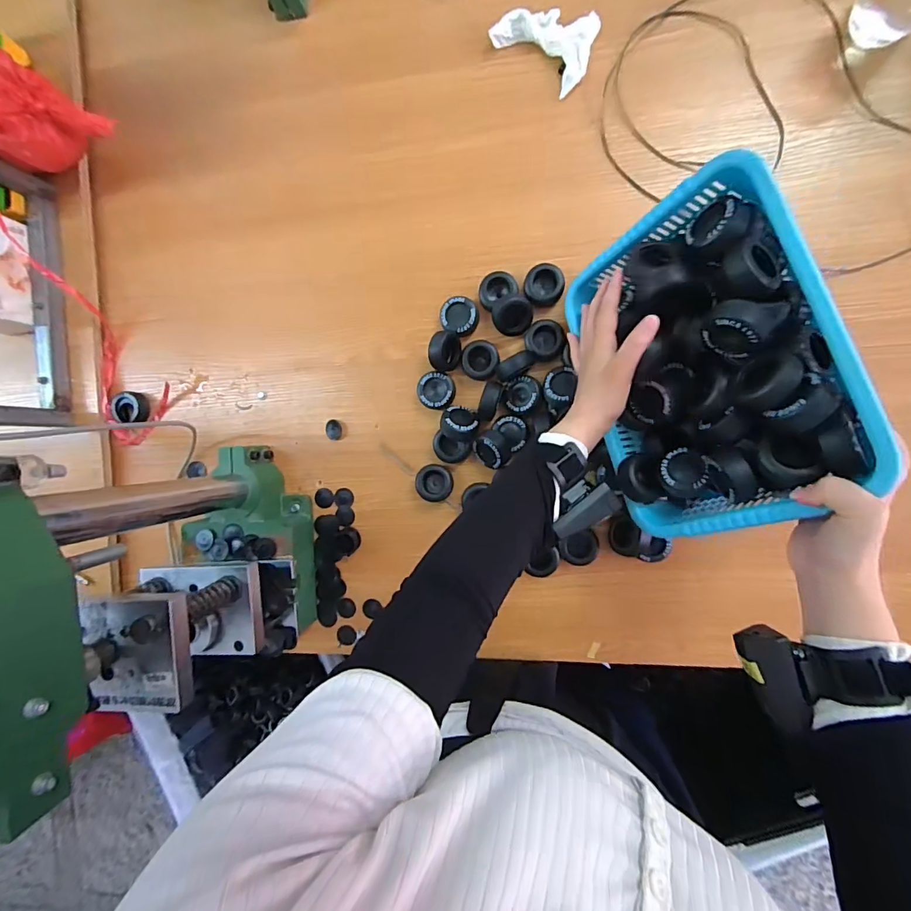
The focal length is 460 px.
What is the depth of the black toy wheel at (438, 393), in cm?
62.6
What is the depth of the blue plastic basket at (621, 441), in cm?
43.4
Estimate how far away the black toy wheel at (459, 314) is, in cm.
61.5
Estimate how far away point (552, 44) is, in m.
0.578
